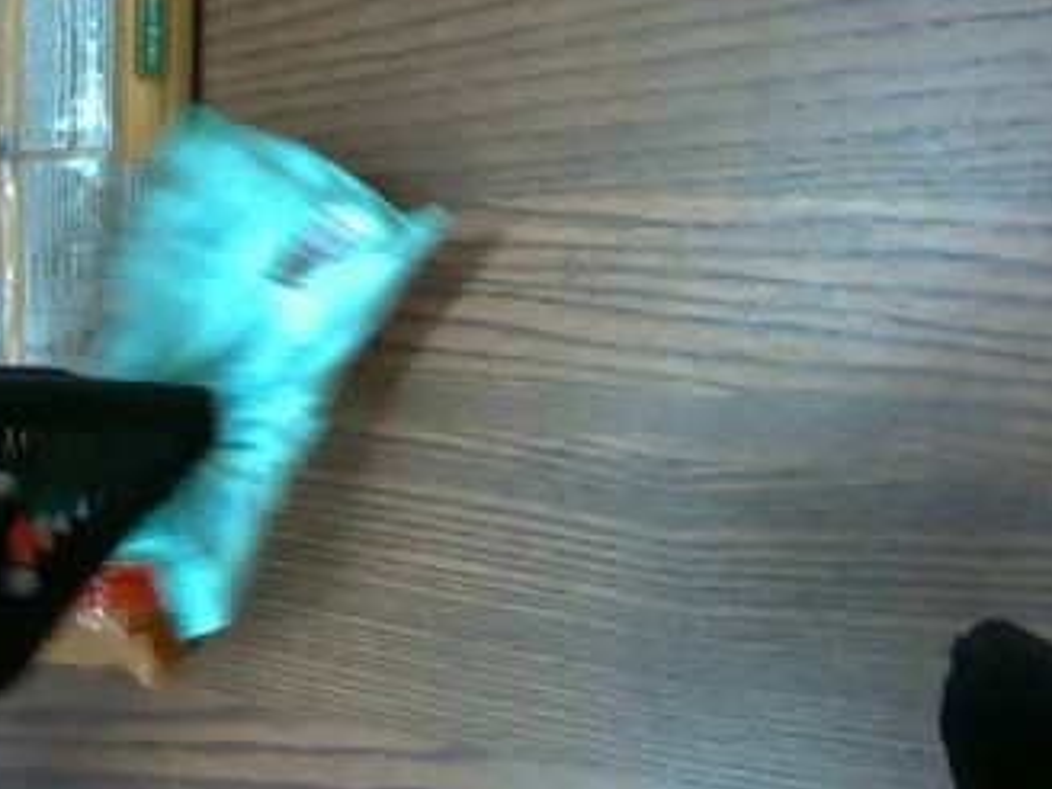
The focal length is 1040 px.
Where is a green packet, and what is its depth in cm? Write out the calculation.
Location: (264, 258)
Edges: (110, 313), (321, 428)
Apparent size = √((321 - 110)² + (428 - 313)²) = 240 px
Real size ≈ 6.6 cm
Depth = focal length · real size / apparent size = 1040 · 6.6 / 240 = 28.6 cm
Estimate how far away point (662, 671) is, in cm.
28.8
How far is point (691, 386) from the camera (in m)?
0.289
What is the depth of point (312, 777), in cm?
32.9
